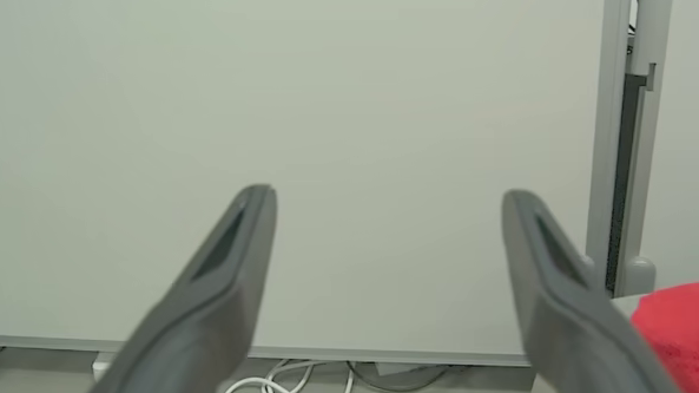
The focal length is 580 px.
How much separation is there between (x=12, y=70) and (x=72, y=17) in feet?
0.410

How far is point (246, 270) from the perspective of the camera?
0.090 meters

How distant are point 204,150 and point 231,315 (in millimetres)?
751

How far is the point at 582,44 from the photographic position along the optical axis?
66.9cm

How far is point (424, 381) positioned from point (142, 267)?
0.470m

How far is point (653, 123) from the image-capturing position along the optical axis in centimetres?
68.5

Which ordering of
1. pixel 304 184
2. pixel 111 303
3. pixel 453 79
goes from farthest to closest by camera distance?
pixel 111 303, pixel 304 184, pixel 453 79

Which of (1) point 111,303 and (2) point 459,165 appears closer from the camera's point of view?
(2) point 459,165

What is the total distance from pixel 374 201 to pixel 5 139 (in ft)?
1.772

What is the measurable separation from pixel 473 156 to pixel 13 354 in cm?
89.6

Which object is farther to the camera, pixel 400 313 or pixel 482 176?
pixel 400 313

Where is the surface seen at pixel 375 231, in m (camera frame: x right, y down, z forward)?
(0.036, 0.049, 0.807)

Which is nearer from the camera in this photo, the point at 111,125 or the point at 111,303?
the point at 111,125

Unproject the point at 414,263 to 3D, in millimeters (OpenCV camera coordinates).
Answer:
(91, 95, 815)

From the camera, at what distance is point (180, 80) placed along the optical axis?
0.777 meters

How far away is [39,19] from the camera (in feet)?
2.566

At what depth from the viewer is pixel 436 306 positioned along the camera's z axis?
832 millimetres

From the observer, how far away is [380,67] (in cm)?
72.4

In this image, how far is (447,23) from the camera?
2.261 feet

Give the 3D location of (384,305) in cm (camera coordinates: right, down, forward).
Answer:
(5.1, 15.8, 84.7)

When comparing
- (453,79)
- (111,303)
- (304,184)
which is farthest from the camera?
(111,303)

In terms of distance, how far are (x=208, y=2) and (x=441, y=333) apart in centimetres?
55.6

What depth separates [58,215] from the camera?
889 millimetres
